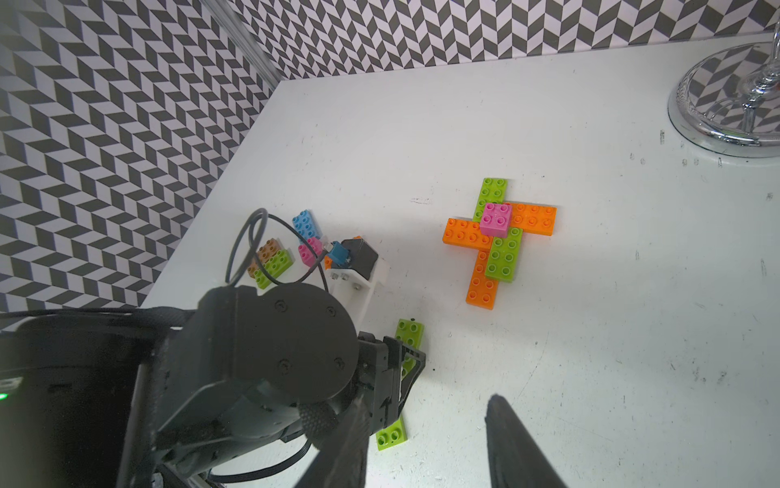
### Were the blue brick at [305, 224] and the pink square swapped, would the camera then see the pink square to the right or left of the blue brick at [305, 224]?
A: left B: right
A

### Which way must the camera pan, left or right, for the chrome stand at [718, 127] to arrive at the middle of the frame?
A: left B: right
B

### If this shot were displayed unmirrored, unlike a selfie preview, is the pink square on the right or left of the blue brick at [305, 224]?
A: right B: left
A

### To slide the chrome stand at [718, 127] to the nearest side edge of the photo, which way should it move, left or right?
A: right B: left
A

